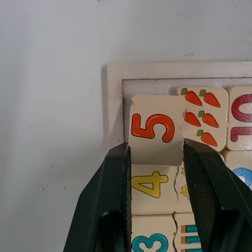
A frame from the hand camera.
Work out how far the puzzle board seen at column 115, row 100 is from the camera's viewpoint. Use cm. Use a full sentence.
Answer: The puzzle board seen at column 115, row 100 appears at a camera distance of 11.2 cm.
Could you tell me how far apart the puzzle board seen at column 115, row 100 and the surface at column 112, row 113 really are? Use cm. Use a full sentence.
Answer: The distance separating the puzzle board seen at column 115, row 100 and the surface at column 112, row 113 is roughly 0.7 cm.
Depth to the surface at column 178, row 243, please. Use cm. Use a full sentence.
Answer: The range from the camera to the surface at column 178, row 243 is 12.0 cm.
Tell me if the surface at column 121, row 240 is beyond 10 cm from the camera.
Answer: no
